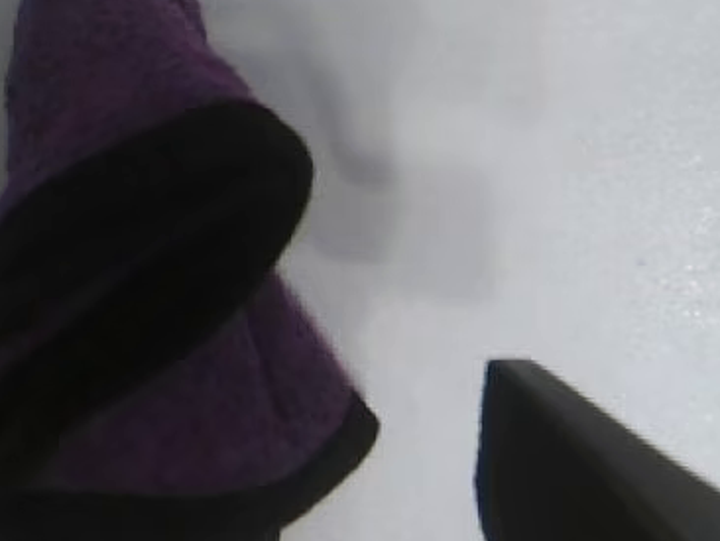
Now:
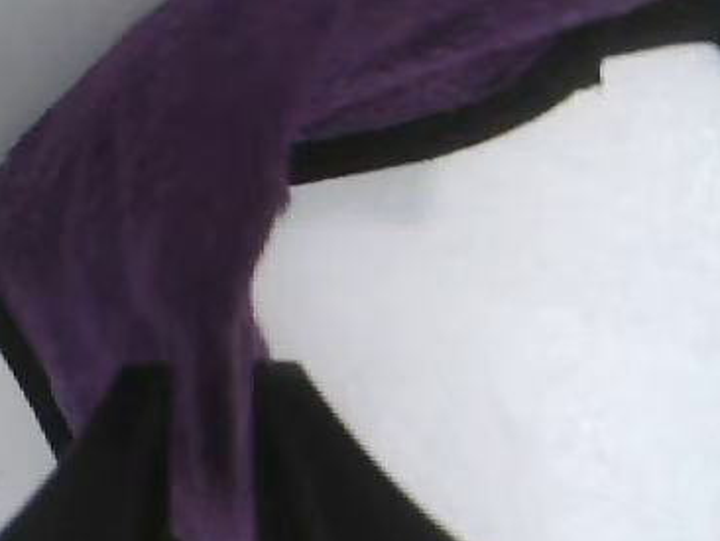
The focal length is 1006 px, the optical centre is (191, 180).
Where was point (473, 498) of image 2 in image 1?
out of view
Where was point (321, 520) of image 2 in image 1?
on the gripper
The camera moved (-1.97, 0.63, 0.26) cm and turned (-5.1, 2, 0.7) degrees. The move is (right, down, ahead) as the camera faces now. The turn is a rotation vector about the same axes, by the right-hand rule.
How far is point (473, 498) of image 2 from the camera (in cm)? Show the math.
Same point in image 1: out of view, so can't triangulate
Depth by eye: about 18.9 cm
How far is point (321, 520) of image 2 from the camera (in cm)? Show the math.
Same point in image 1: it moves with the camera, so can't triangulate
Depth by eye: about 8.4 cm
